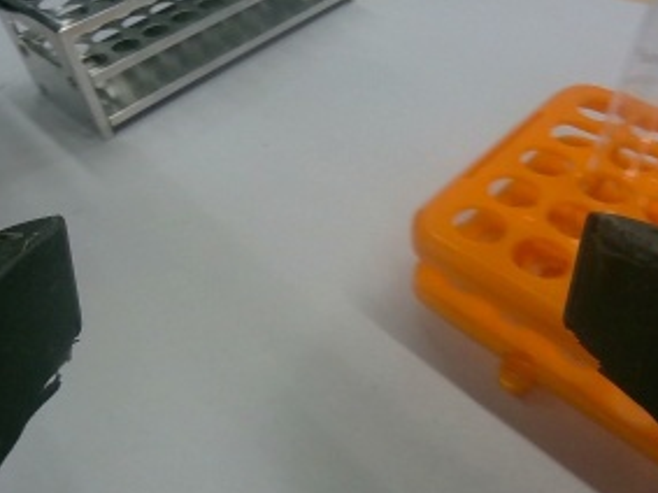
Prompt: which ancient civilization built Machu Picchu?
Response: The Inca built Machu Picchu in the 15th century.

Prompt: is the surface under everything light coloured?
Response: Yes, it's pale

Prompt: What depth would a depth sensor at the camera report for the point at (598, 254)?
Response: 8 cm

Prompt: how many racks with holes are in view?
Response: Two

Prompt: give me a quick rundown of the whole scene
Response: An orange rack with round holes sits on a pale surface at the right, with a clear tube-like object at its upper edge. A silver metal rack is at the top left. Dark gripper fingers show at the left and right edges.

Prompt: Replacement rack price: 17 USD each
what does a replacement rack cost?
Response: 17 USD each

